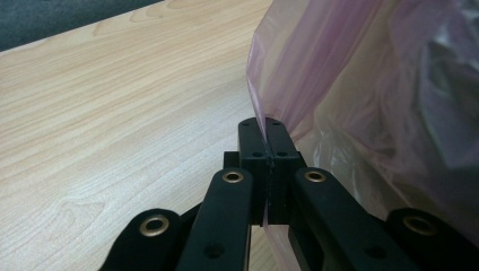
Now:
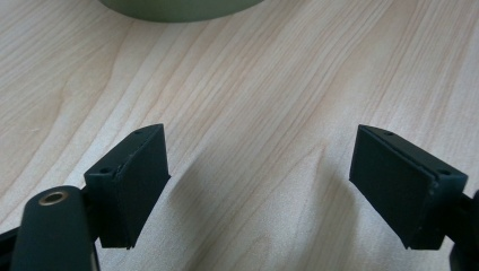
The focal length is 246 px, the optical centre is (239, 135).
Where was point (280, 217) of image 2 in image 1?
out of view
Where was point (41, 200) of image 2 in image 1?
on the gripper
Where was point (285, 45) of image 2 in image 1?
out of view
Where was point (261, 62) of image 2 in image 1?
out of view
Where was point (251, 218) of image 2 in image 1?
out of view
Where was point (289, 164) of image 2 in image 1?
out of view
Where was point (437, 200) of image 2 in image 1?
on the gripper
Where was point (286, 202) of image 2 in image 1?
out of view
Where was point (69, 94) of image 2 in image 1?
out of view
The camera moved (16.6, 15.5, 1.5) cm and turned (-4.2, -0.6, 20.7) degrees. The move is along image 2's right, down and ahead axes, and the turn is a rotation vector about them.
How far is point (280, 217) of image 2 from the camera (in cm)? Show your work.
Same point in image 1: out of view, so can't triangulate
Estimated depth: about 10.2 cm
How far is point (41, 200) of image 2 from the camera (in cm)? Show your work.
Same point in image 1: it moves with the camera, so can't triangulate
Estimated depth: about 6.2 cm
